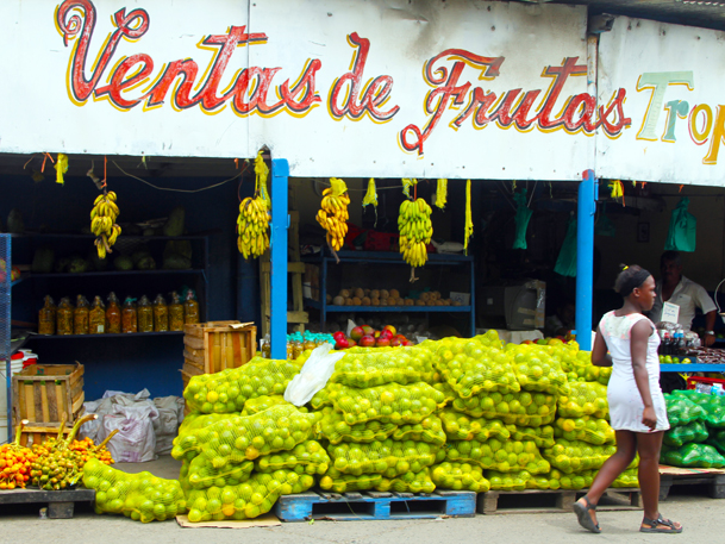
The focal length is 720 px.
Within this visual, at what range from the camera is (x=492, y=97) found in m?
7.35

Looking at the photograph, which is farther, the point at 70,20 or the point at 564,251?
the point at 564,251

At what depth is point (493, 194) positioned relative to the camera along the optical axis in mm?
10633

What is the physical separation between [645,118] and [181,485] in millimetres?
5963

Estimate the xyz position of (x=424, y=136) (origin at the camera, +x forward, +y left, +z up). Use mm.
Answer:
(7197, -621, 1360)

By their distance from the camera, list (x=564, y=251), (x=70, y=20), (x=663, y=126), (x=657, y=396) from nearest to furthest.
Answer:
(x=657, y=396) → (x=70, y=20) → (x=663, y=126) → (x=564, y=251)

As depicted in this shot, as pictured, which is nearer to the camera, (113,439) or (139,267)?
(113,439)

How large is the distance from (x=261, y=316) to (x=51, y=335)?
250 centimetres

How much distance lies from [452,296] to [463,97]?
325 centimetres

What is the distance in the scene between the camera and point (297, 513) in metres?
5.40

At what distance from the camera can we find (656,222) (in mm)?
12202

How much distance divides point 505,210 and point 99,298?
19.4ft

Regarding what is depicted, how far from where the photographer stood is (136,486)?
556cm

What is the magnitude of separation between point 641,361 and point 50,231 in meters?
6.89

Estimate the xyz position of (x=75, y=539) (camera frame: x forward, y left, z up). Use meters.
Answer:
(5.02, 1.98, -1.85)

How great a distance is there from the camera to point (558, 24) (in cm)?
752

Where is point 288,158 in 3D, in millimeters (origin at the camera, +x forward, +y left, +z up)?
(6860, 700, 1075)

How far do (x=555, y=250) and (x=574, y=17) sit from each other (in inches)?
203

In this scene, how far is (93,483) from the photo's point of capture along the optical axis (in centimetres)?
557

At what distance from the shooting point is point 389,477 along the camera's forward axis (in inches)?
219

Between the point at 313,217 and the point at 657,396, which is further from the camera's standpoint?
the point at 313,217

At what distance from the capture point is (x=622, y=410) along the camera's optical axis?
198 inches

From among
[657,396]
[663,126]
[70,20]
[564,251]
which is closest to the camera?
[657,396]
